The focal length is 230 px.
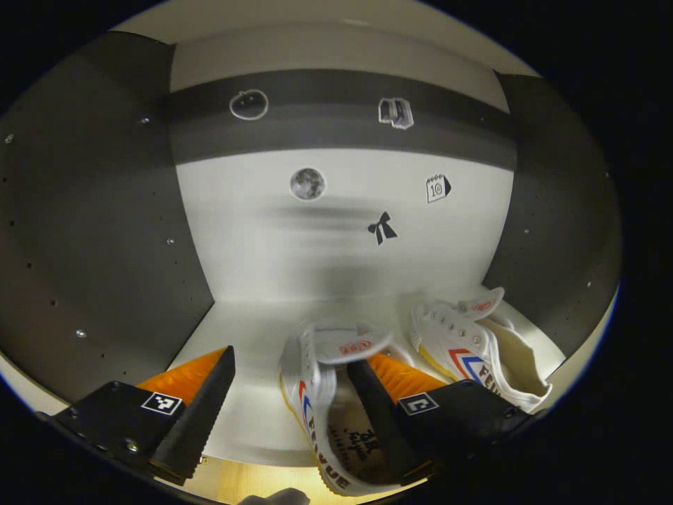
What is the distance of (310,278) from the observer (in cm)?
30.5

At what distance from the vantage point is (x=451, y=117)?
0.683 feet

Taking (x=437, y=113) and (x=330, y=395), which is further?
(x=437, y=113)

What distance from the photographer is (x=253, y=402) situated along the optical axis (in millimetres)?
145

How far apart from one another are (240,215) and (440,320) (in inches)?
9.88

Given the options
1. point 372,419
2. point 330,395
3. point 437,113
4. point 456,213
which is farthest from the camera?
point 456,213

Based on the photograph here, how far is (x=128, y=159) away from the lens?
114mm

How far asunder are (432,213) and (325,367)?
0.249m

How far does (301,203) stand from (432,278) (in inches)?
9.59

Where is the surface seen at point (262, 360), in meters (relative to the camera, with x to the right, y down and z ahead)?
(-0.075, 0.131, 0.204)

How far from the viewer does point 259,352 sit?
0.216 metres

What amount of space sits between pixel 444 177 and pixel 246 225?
0.855 feet

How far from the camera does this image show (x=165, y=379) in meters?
0.072

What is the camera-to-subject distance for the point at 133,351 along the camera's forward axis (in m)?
0.113

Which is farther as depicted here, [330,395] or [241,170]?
[241,170]

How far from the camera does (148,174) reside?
0.487ft

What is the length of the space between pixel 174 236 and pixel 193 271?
0.219 feet

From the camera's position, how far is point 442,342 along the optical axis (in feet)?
0.565

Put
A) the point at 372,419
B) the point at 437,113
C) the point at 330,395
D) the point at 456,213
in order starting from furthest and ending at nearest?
the point at 456,213 > the point at 437,113 > the point at 330,395 > the point at 372,419

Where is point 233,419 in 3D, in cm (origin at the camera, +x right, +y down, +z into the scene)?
(-7.7, 15.8, 12.1)

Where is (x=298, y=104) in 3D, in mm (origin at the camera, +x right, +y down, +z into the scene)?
(-31, -178, 185)

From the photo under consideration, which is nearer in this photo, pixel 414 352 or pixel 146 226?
pixel 146 226

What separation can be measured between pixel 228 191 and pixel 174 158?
0.086 meters
